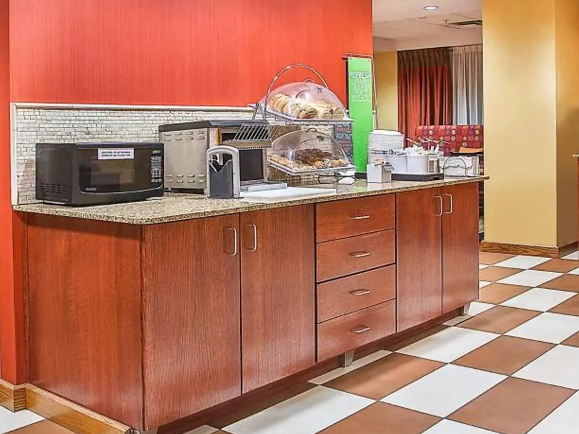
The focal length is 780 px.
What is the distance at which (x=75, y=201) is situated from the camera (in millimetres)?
3233

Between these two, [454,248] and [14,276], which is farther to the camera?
[454,248]

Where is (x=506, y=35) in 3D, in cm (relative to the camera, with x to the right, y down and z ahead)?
(212, -177, 761)

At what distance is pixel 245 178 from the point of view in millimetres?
3793

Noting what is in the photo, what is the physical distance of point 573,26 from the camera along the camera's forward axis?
7.70 meters

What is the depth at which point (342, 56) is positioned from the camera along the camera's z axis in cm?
545

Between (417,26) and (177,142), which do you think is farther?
(417,26)

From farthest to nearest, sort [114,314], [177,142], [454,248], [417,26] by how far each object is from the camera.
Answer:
[417,26], [454,248], [177,142], [114,314]

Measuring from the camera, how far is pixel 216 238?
3.15 metres

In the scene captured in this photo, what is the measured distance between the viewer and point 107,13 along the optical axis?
12.6 feet

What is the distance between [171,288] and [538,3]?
5.71 meters

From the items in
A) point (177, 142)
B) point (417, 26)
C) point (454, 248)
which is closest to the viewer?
point (177, 142)

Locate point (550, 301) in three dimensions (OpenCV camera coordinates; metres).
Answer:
(1.85, 0.60, 5.52)

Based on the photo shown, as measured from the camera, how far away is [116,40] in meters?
3.88

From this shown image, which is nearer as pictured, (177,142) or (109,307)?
(109,307)

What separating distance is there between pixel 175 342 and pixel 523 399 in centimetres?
162

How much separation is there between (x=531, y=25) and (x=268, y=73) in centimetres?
366

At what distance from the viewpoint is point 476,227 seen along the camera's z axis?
503 centimetres

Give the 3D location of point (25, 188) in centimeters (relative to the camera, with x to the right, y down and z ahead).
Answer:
(-120, -13, 353)

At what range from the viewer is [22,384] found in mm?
3549

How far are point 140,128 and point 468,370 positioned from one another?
2.09m

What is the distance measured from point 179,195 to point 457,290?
2.01 meters

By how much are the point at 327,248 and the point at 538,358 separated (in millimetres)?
1349
